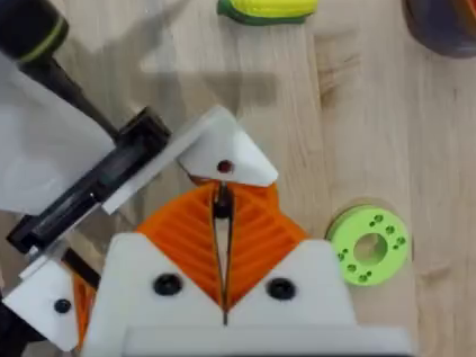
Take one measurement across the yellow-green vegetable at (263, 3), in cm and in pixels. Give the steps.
Real span ≈ 8.9 cm
Edges: (218, 3), (316, 3)
Span in pixels = 316 − 218 = 98 px
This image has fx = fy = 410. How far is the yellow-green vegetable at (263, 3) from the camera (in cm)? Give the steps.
Distance = focal length × real span / span in pixels = 410 × 8.9 / 98 = 37.2 cm
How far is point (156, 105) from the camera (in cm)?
40.1
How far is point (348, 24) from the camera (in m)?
0.40
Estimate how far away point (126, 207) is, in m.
0.42
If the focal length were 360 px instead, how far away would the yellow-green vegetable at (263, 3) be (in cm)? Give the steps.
Distance = focal length × real span / span in pixels = 360 × 8.9 / 98 = 32.7 cm
